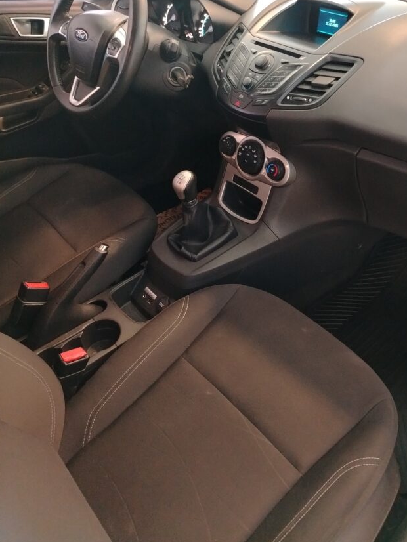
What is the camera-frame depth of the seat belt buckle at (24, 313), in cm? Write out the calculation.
Opposite edges: (38, 281), (16, 339)
Actual span across the view ≈ 12.2 cm
Span in the image = √((38 - 16)² + (339 - 281)²) = 62 px
Focal length ≈ 470 px
Depth = focal length × actual span / span in the image = 470 × 12.2 / 62 = 92.5 cm
